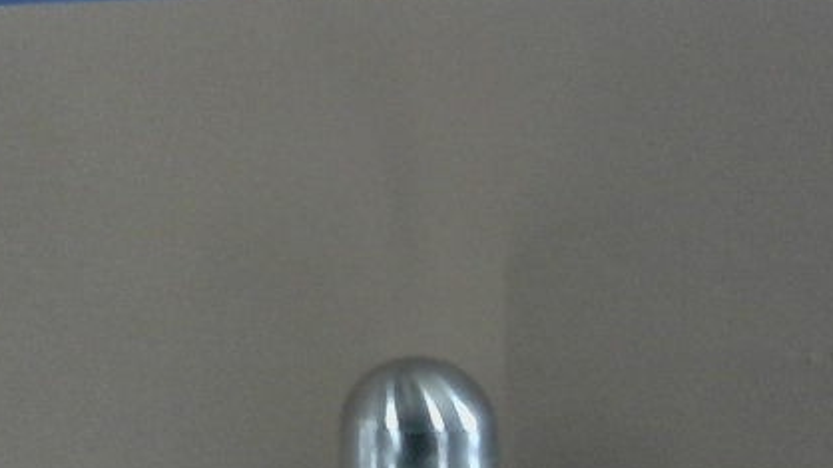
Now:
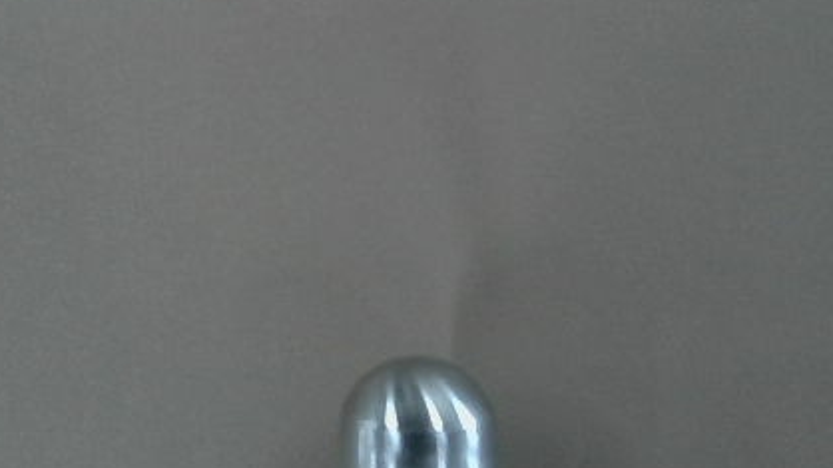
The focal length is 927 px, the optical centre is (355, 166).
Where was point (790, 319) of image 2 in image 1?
[701, 314]
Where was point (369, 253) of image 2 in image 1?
[319, 257]
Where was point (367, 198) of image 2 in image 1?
[317, 205]
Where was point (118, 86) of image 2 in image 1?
[88, 104]
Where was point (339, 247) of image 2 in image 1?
[292, 251]
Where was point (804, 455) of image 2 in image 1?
[715, 437]
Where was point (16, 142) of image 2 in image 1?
out of view
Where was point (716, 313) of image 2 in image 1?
[635, 309]
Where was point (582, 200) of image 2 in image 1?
[513, 206]
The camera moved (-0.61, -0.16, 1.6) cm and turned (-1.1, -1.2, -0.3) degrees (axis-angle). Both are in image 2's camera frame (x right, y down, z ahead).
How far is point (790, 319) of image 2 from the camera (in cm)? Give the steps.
Same point in image 1: (701, 314)
Lens distortion: small
With the camera's turn undone = (701, 314) rotated by (1.1, 1.2, 0.3) degrees = (722, 299)
Shift in x = 722 - 790 = -68 px
Pixels from centre = 722 - 355 = 367 px
Depth = (focal length · move right - pixels from centre · move ahead) / shift = (927 · (-0.61) - 367 · 1.6) / (-68) = (-565.47 - 587.2) / (-68) = -1152.67 / (-68) = 17.0 cm
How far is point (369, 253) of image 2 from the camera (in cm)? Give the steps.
Same point in image 1: (319, 257)
Lens distortion: small
With the camera's turn undone = (319, 257) rotated by (1.1, 1.2, 0.3) degrees = (338, 239)
Shift in x = 338 - 369 = -31 px
Pixels from centre = 338 - 355 = -17 px
Depth = (focal length · move right - pixels from centre · move ahead) / shift = (927 · (-0.61) - (-17) · 1.6) / (-31) = (-565.47 - (-27.2)) / (-31) = -538.27 / (-31) = 17.4 cm
